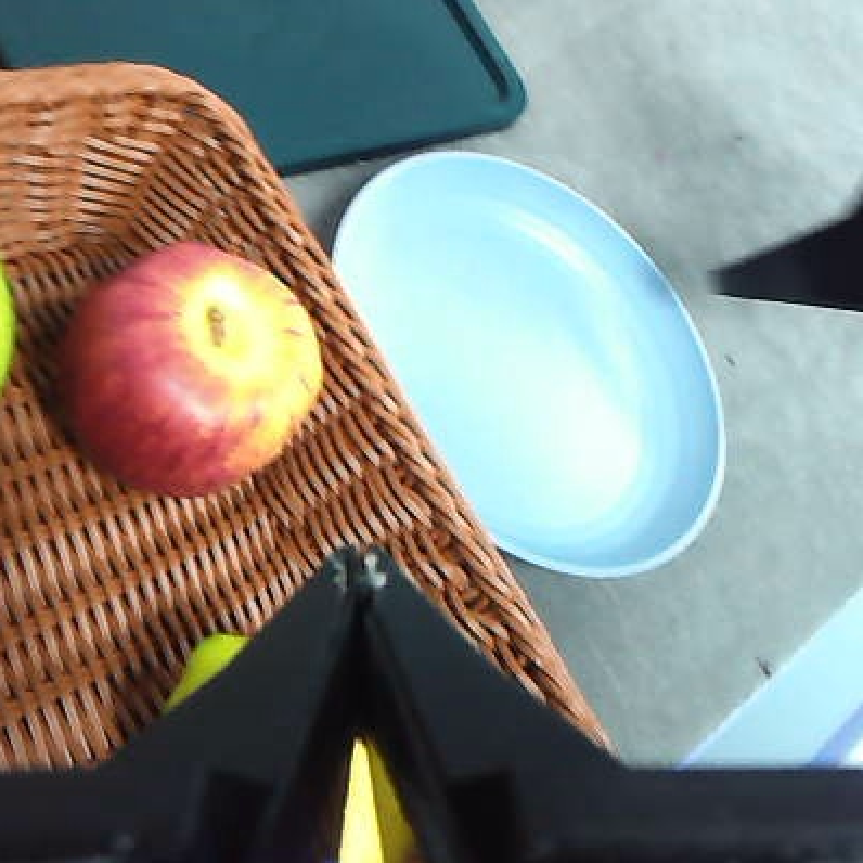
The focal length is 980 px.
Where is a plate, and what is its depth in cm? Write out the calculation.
Position in the image: (543, 348)
Endpoints: (428, 154), (669, 558)
Size in the image = √((669 - 428)² + (558 - 154)²) = 470 px
True size ≈ 20.4 cm
Depth = focal length × true size / size in the image = 980 × 20.4 / 470 = 42.5 cm
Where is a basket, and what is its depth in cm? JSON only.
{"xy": [7, 606], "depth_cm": 28.3}
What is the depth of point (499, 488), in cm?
40.4
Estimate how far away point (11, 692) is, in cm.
27.4
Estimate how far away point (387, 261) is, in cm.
43.1
